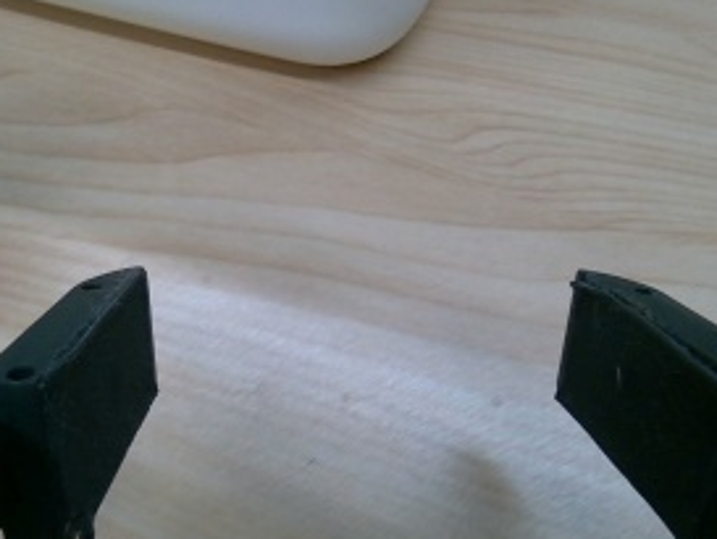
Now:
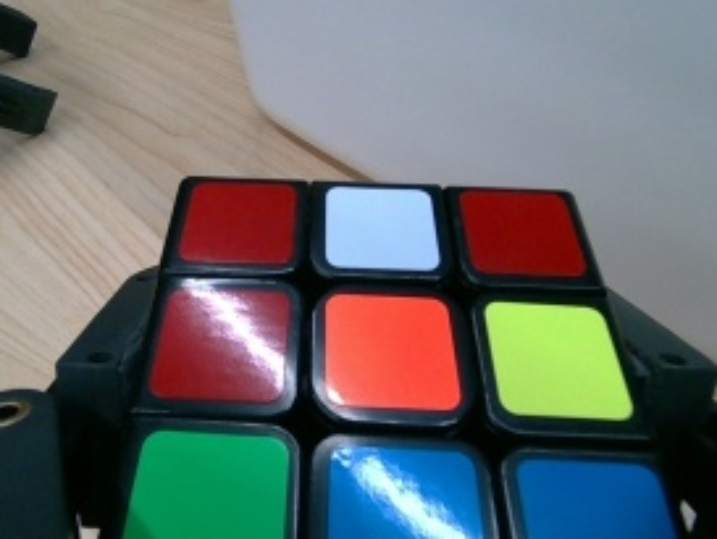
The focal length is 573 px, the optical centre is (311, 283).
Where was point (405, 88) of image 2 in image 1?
out of view
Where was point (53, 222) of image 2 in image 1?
out of view
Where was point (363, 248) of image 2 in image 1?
out of view
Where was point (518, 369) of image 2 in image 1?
out of view
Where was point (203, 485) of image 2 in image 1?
out of view
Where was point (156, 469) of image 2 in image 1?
out of view
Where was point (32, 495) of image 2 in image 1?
on the gripper
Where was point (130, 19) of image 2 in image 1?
out of view
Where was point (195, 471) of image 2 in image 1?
out of view
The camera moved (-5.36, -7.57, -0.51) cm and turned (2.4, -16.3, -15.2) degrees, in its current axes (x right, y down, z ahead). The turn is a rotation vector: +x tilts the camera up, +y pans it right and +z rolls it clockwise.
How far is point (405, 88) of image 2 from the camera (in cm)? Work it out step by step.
Match in image 1: out of view, so can't triangulate
Depth by eye ≈ 18.4 cm
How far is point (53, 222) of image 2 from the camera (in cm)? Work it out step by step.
Match in image 1: out of view, so can't triangulate
Depth by eye ≈ 25.1 cm
